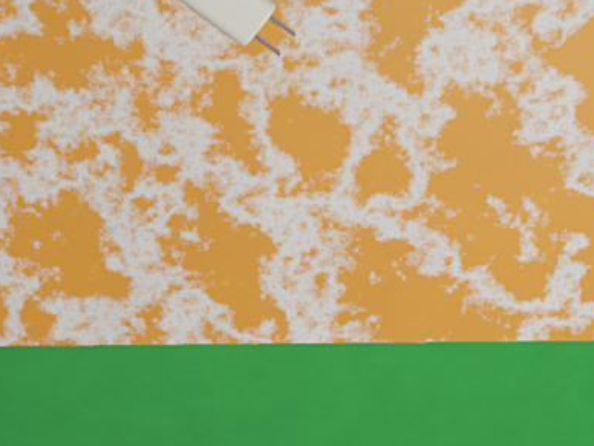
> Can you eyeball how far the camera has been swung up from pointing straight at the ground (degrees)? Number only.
29
